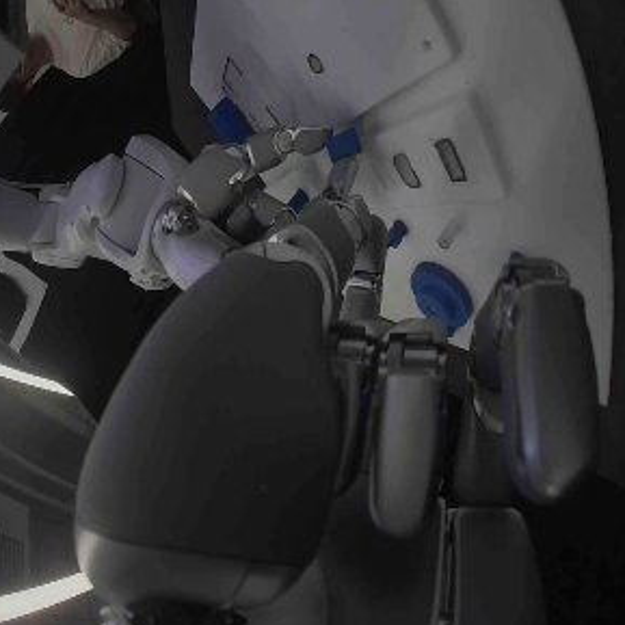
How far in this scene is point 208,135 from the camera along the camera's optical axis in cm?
44.0

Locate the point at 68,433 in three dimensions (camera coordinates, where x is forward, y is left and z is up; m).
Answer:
(1.640, 1.799, -0.760)

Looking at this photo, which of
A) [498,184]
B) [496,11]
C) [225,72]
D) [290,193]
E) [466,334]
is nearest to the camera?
[496,11]

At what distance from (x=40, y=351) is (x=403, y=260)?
1.419 m

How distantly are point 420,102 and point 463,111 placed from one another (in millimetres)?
31

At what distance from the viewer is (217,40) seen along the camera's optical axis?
0.720ft

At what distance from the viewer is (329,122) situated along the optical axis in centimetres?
19.6

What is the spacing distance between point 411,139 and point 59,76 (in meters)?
1.544

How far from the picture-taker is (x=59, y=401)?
5.358 ft

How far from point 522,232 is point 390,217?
113 millimetres

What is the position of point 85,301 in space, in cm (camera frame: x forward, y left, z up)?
(93.2, 88.9, 2.4)

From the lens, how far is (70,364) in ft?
3.047

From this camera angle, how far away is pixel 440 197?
0.169 meters

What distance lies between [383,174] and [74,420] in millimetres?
2481

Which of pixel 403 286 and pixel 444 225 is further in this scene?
pixel 403 286

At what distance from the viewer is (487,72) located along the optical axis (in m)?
0.101

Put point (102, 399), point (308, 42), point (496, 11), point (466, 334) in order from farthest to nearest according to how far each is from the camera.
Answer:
point (102, 399) > point (466, 334) > point (308, 42) > point (496, 11)

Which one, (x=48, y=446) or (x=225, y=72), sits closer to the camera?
(x=225, y=72)

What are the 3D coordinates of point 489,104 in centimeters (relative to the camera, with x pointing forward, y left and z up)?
(11.1, -8.6, 7.7)

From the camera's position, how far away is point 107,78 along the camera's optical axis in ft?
2.932

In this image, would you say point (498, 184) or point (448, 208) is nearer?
point (498, 184)

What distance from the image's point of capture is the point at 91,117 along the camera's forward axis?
915mm

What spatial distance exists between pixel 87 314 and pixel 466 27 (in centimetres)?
125.8
